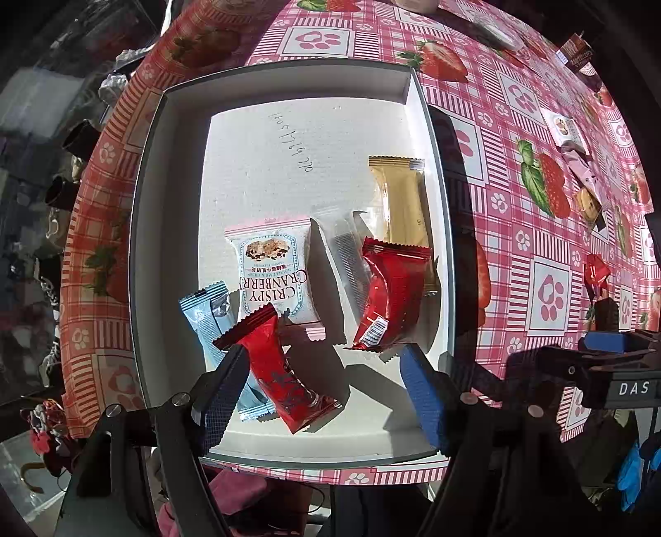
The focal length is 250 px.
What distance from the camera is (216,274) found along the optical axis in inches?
6.96

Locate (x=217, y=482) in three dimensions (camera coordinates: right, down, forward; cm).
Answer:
(-21.2, 40.0, 35.3)

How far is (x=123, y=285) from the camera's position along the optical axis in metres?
0.18

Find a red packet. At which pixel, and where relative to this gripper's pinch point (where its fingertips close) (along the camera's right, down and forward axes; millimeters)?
(285,372), offset (-23, 20, 14)

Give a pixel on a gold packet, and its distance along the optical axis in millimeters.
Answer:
[403,198], 156 millimeters

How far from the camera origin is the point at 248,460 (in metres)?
0.14

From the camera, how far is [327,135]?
0.577 ft

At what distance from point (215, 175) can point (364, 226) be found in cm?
12.6

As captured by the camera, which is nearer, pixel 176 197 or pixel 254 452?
pixel 254 452

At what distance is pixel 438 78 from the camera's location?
17.7cm

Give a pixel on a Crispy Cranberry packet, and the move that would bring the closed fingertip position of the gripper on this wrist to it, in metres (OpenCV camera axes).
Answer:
(273,273), offset (-0.031, -0.040, 0.024)

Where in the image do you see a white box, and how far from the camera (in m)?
[265, 95], 0.169 m

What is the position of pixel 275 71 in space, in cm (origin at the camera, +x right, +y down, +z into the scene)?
(-3.8, -16.2, 14.4)

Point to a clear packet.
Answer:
[351, 256]

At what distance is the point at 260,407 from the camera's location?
0.511 ft

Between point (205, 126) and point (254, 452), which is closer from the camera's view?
point (254, 452)

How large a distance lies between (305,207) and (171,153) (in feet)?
0.46

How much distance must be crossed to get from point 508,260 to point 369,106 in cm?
17.4

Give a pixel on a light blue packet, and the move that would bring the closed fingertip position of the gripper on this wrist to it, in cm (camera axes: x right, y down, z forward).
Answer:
(207,322), offset (-7.5, -0.8, 2.0)

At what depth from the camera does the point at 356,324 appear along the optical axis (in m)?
0.17

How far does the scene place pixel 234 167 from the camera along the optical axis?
0.586ft

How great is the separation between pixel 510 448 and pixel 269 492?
53.1 cm
